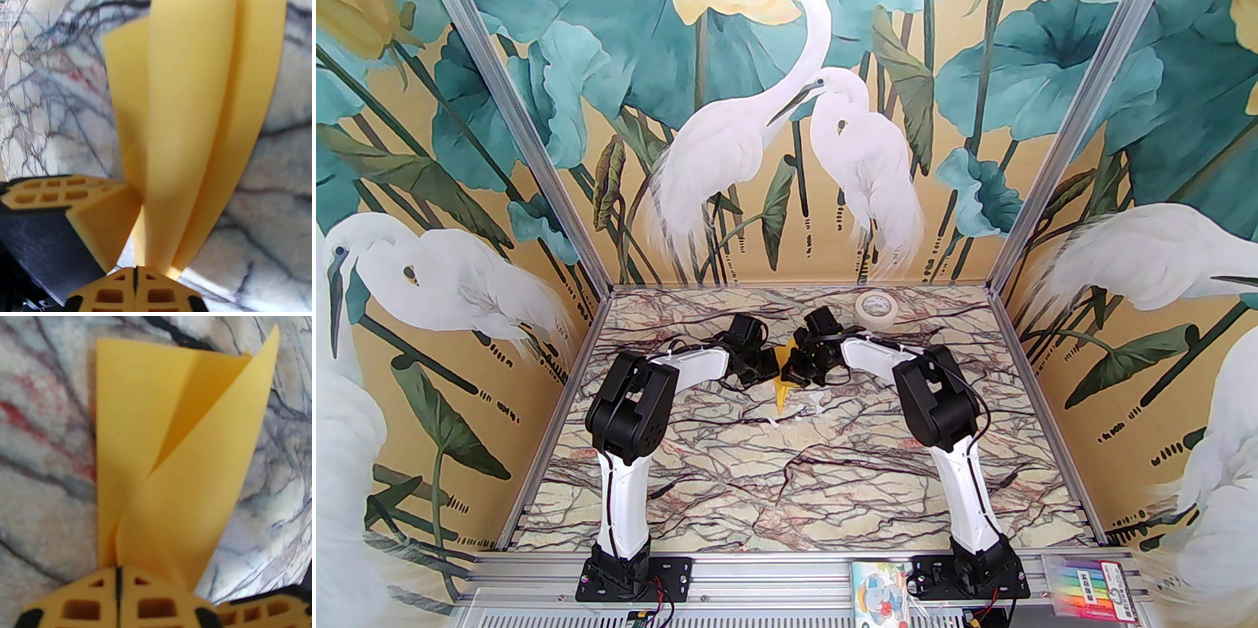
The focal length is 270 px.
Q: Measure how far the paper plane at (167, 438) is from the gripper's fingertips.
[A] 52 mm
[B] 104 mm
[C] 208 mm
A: [A]
